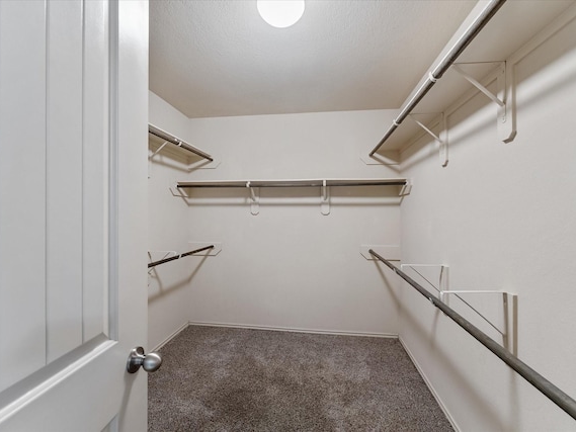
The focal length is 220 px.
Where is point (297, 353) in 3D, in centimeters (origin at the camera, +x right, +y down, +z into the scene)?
(8, 120, 192)

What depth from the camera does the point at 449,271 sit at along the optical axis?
136 cm

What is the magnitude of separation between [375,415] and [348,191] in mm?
1731

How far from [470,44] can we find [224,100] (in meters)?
1.81

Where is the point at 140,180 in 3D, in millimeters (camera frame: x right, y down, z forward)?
(-410, -98, 605)

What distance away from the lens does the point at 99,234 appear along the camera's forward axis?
487 millimetres

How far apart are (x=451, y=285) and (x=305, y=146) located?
5.64 ft

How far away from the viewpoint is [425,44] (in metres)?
1.37

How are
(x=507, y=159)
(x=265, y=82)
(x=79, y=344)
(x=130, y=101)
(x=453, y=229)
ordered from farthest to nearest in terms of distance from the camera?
(x=265, y=82), (x=453, y=229), (x=507, y=159), (x=130, y=101), (x=79, y=344)

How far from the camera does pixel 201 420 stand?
51.8 inches

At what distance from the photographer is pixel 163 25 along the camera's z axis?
1232mm

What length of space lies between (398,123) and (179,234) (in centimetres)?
217

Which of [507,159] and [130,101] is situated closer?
[130,101]

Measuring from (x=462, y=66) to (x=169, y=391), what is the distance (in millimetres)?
2546

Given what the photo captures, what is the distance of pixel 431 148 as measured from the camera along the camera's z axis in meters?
1.60

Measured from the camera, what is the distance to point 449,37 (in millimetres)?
1327

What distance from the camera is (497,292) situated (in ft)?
3.22

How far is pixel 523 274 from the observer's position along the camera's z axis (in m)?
0.89

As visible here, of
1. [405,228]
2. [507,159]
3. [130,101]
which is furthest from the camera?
[405,228]

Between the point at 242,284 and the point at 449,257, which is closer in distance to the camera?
the point at 449,257

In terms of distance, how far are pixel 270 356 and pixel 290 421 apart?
23.2 inches

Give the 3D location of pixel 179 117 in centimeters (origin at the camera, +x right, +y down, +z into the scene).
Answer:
(-112, -101, 226)

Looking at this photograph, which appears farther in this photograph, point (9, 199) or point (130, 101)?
point (130, 101)
